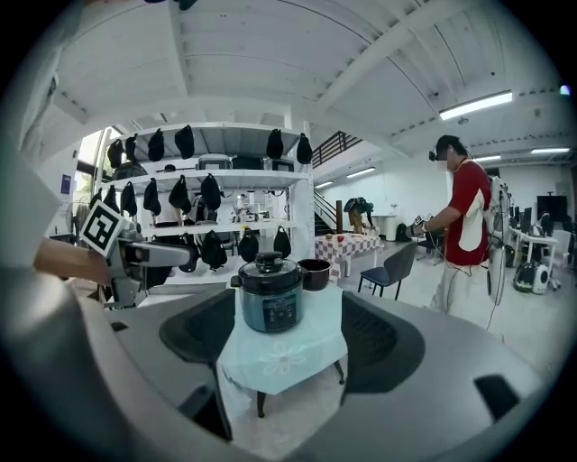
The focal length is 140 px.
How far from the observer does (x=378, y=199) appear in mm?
3951

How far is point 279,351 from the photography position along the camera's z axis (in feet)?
1.129

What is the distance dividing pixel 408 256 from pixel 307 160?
51.60 inches

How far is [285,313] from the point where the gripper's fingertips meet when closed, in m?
0.376

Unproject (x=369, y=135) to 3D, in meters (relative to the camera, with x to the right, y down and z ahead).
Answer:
(1.653, -1.849, 2.213)

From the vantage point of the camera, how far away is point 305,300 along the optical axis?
0.633m

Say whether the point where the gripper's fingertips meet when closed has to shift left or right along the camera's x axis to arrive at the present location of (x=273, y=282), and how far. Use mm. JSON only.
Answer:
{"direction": "left", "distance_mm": 38}

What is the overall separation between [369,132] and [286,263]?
3.151m

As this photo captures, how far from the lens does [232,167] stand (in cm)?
110.5

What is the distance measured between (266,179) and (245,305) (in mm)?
1026

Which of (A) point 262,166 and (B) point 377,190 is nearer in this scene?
(A) point 262,166

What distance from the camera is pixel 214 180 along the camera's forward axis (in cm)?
88.1

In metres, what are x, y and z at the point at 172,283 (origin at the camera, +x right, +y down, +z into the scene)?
(-0.885, 0.439, 0.816)

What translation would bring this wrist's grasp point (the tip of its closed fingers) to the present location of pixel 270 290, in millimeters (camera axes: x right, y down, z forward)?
(-45, 145, 294)

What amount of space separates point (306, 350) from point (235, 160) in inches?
53.44

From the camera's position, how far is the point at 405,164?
9.950 feet

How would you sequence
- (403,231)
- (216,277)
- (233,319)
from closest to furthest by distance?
(233,319)
(216,277)
(403,231)

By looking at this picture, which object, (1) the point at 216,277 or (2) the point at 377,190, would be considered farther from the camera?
(2) the point at 377,190

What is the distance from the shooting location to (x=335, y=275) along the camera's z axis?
1379 mm

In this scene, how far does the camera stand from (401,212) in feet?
10.840

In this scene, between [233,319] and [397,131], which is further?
[397,131]

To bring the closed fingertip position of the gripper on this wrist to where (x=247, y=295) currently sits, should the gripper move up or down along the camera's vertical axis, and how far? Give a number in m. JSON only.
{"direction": "down", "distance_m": 0.175}

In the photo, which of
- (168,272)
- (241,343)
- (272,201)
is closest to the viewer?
(168,272)

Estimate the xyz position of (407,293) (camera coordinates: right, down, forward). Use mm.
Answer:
(1676, 940, 1430)

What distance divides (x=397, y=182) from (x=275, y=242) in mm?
4325

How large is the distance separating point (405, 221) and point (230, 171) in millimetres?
4479

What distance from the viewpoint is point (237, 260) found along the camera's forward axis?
4.492ft
